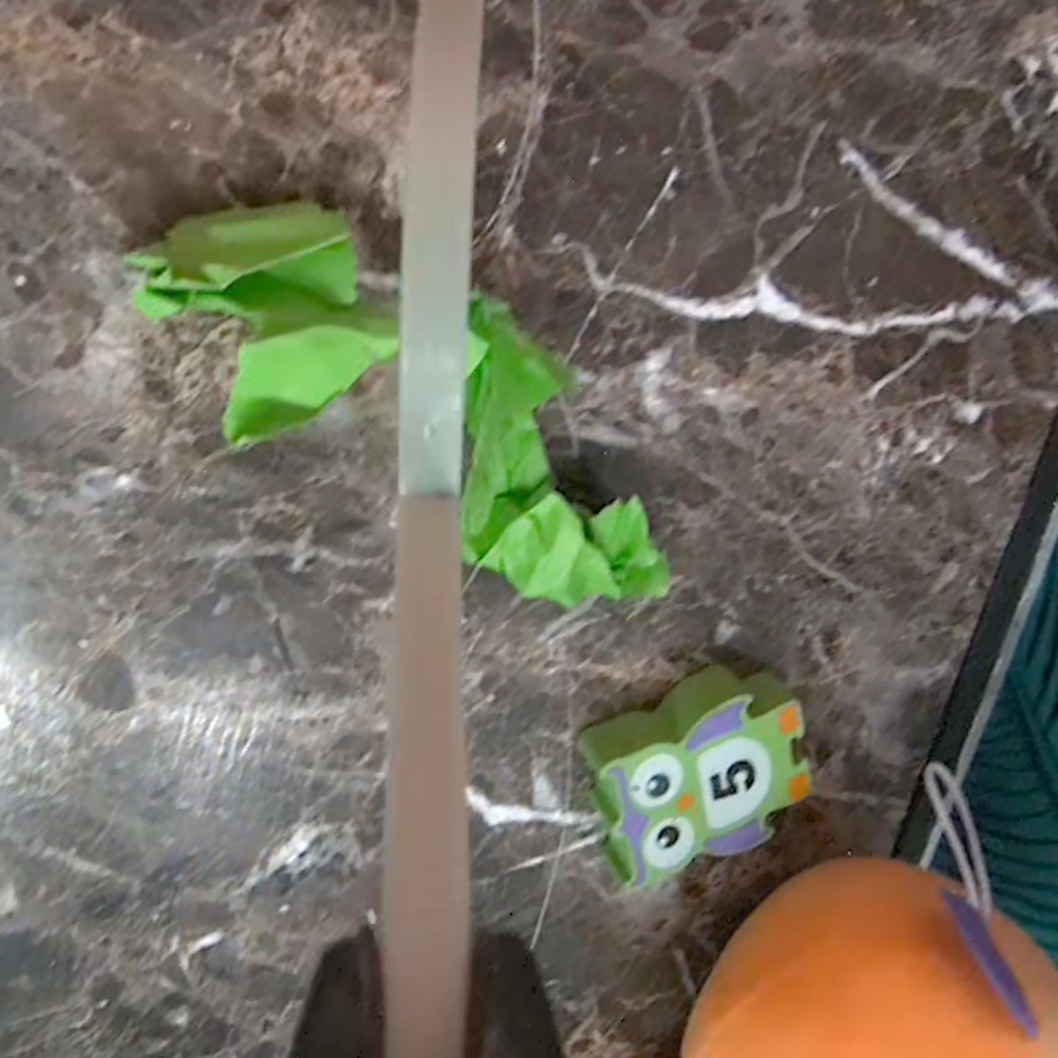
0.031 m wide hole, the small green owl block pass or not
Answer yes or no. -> no
